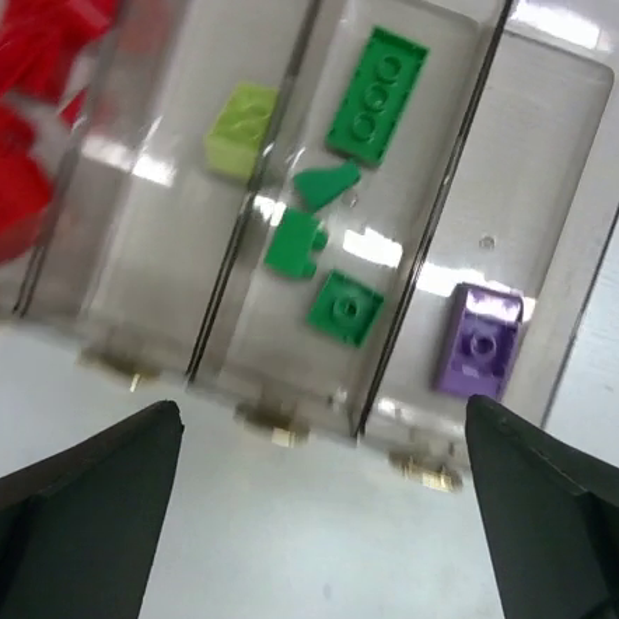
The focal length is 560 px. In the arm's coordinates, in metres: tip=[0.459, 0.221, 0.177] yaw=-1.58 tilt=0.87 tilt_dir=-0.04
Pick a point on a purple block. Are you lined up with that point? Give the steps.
Purple block: at (486, 315)
Spot straight below the gripper: (325, 374)
Gap right in the picture ≈ 0.083 m
Gap up in the picture ≈ 0.030 m
Picture right, in the arm's axes = (cos(yaw), sin(yaw)) = (cos(-1.58), sin(-1.58)) = (-0.009, -1.000)
Picture up, in the arm's axes = (-sin(yaw), cos(yaw)) = (1.000, -0.009)
Move = gap right × picture right + gap up × picture up = 0.083 × (-0.009, -1.000) + 0.030 × (1.000, -0.009) = (0.029, -0.083) m
Target = tip + move = (0.459, 0.221) + (0.029, -0.083) = (0.488, 0.138) m
Length of the move = √(0.029² + (-0.083)²) = 0.088 m
Lined up (within 0.02 m)? 0.088 ≥ 0.02, so no
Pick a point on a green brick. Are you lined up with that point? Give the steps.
Green brick: at (390, 63)
Spot straight below the gripper: (325, 374)
Gap right in the picture ≈ 0.036 m
Gap up in the picture ≈ 0.162 m
Picture right, in the arm's axes = (cos(yaw), sin(yaw)) = (cos(-1.58), sin(-1.58)) = (-0.009, -1.000)
Picture up, in the arm's axes = (-sin(yaw), cos(yaw)) = (1.000, -0.009)
Move = gap right × picture right + gap up × picture up = 0.036 × (-0.009, -1.000) + 0.162 × (1.000, -0.009) = (0.162, -0.037) m
Target = tip + move = (0.459, 0.221) + (0.162, -0.037) = (0.621, 0.184) m
Length of the move = √(0.162² + (-0.037)²) = 0.166 m
Lined up (within 0.02 m)? 0.166 ≥ 0.02, so no
